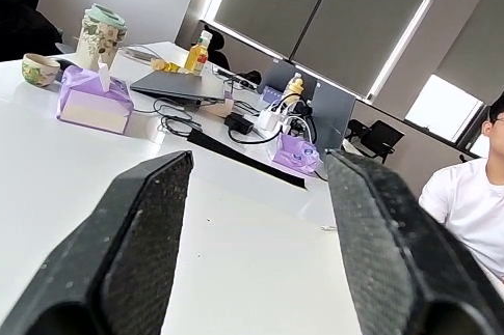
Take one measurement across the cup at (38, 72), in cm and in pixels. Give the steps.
Real span ≈ 5.1 cm
Edge pixels: (35, 84), (43, 56)
Span in pixels = √((43 − 35)² + (84 − 56)²) = 29 px
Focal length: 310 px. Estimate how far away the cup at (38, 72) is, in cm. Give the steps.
Distance from the camera = focal length × real span / span in pixels = 310 × 5.1 / 29 = 54.5 cm
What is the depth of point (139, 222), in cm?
6.4
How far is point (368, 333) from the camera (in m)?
0.067
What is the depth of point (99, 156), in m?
0.438
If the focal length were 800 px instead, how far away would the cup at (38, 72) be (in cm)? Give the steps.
Distance from the camera = focal length × real span / span in pixels = 800 × 5.1 / 29 = 140.7 cm
